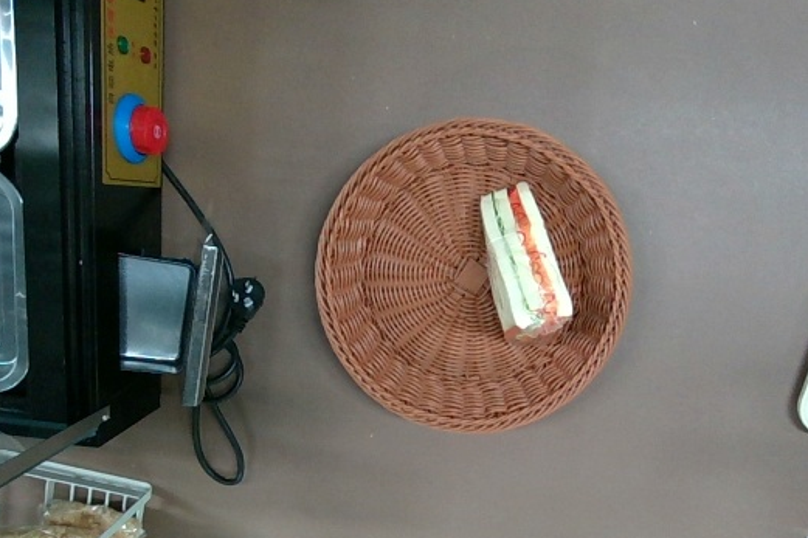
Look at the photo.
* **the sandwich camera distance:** 51cm.
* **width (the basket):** 29cm.
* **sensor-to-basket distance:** 61cm.
